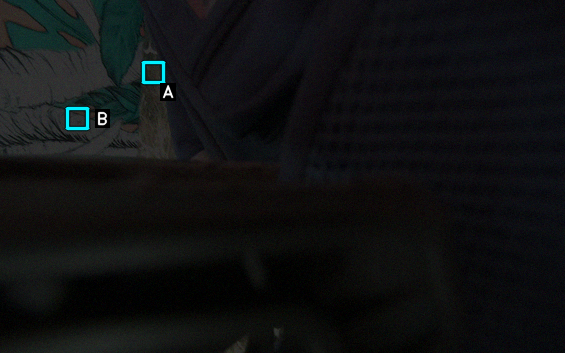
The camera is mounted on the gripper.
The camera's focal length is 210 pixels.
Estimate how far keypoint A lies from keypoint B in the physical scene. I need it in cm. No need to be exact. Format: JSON {"answer_cm": 20}
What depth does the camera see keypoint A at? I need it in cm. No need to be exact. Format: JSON {"answer_cm": 37}
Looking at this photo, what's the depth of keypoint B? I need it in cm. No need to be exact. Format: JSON {"answer_cm": 41}
